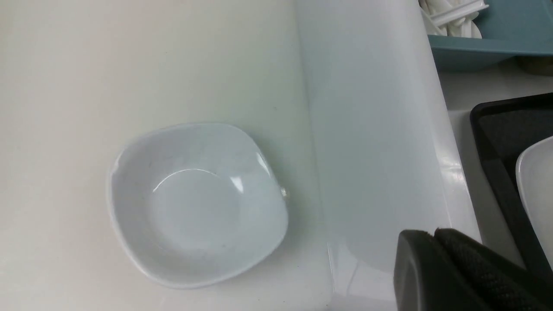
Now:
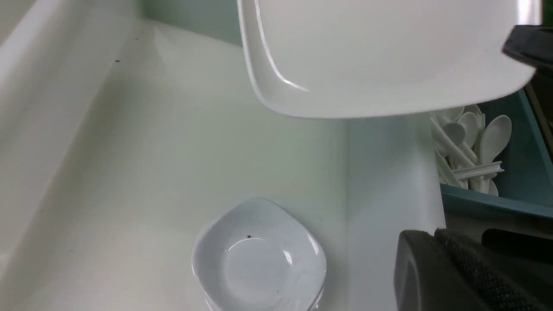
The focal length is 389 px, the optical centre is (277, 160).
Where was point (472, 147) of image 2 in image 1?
out of view
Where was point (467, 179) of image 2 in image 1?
[446, 26]
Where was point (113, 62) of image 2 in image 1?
out of view
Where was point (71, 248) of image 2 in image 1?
out of view
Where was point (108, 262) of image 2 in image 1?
out of view
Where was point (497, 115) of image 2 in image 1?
out of view
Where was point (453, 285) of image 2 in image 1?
on the gripper
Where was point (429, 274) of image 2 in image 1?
on the gripper
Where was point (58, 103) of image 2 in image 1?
out of view
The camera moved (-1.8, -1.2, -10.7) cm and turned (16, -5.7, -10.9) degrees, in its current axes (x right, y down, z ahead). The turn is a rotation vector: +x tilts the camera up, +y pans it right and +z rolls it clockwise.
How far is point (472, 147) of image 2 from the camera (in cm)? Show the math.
In image 1: out of view, so can't triangulate
Estimated depth ≈ 58.2 cm
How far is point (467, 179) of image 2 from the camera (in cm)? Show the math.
In image 1: (446, 26)
Lens distortion: small
Without the rotation = (446, 26) rotated by (-16, 5.7, 10.9) degrees = (498, 173)
Disparity in x = 498 - 467 = 31 px
Pixels from centre = 498 - 277 = 221 px
Depth = (focal length * move right - pixels from centre * move ahead) / disparity = (389 * (-1.8) - 221 * (-10.7)) / 31 = (-700.2 - (-2364.7)) / 31 = 1664.5 / 31 = 53.7 cm
